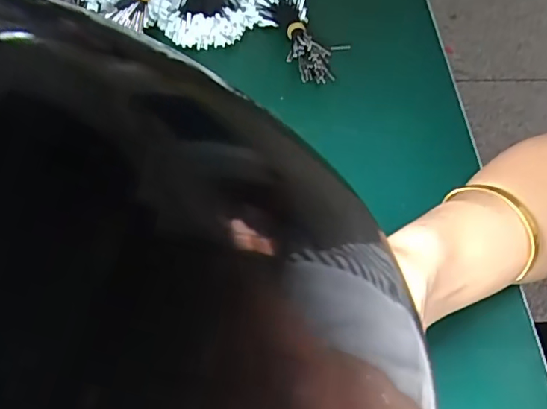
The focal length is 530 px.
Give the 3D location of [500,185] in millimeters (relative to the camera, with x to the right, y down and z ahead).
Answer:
(124, -11, 292)

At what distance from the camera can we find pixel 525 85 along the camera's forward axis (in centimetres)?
145.2

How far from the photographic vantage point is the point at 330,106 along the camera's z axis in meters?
0.425

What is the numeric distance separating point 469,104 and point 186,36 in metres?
1.180

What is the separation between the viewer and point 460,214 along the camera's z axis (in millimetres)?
261

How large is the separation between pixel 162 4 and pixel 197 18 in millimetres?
36

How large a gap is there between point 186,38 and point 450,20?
1.369 meters

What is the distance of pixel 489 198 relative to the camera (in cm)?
28.2

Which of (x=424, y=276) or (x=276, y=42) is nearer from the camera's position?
(x=424, y=276)

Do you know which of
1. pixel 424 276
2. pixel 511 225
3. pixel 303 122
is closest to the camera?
pixel 424 276

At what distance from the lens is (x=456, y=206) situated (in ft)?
0.874

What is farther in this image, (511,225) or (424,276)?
(511,225)

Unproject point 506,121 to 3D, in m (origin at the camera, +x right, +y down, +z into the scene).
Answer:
(0.608, -0.218, 1.393)

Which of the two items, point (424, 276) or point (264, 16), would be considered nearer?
point (424, 276)

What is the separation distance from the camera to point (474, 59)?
1.523 m

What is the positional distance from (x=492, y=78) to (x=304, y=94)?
1.237 metres

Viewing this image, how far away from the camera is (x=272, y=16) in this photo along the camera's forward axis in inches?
16.88

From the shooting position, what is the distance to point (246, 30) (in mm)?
442

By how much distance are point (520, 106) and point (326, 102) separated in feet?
3.867

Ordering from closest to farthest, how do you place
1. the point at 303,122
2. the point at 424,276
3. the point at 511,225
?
1. the point at 424,276
2. the point at 511,225
3. the point at 303,122

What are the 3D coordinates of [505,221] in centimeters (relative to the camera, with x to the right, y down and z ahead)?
(11.7, 0.8, 27.0)

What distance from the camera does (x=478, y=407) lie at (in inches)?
11.31

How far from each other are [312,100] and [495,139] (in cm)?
109.4
